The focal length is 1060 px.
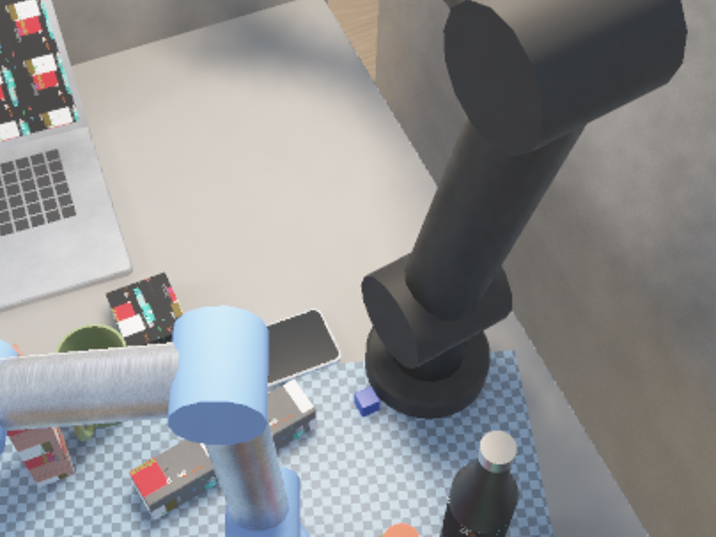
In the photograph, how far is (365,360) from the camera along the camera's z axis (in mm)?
1145

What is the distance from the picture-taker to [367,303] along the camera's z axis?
1071mm

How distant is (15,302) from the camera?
119.5 centimetres

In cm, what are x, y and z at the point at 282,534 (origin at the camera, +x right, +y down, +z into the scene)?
(-6.5, 22.8, 89.8)

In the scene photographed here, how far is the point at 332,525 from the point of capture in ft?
3.488

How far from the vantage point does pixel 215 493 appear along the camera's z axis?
3.543ft

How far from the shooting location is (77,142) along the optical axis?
1.331 meters

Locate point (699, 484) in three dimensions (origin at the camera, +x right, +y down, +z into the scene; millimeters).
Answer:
(367, 233, 1149)

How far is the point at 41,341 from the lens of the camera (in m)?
1.180

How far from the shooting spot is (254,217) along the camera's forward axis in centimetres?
128.4

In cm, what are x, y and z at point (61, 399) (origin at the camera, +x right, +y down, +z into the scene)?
(-20.1, 8.9, 70.9)

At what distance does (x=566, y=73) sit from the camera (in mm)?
631
